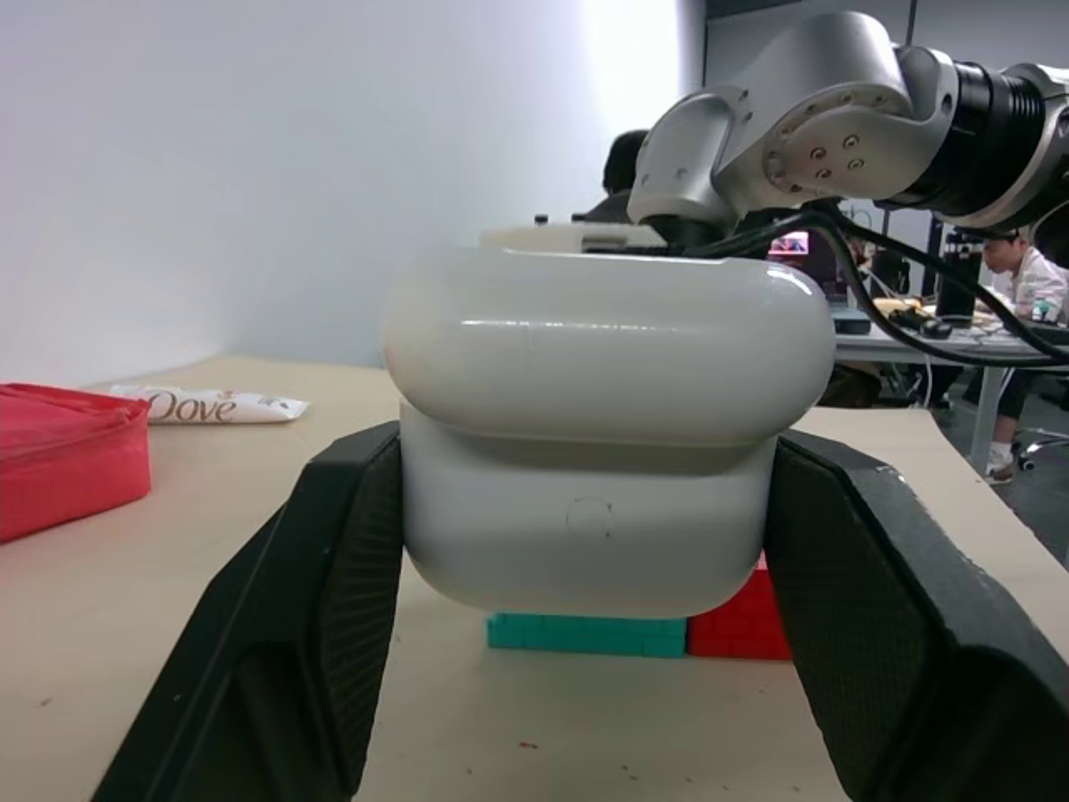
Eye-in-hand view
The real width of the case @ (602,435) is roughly 0.050 m.
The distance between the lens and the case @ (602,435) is 0.078 m.
